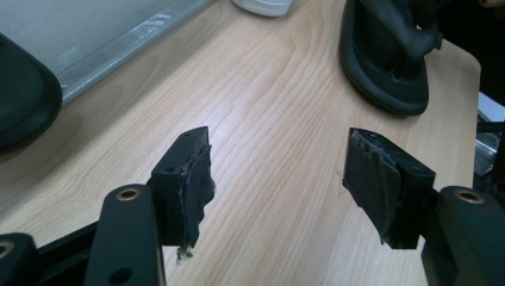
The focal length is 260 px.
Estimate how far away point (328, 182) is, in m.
0.236
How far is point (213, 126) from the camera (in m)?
0.237
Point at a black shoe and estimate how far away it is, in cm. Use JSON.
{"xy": [381, 66], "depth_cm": 30.3}
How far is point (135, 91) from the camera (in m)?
0.236
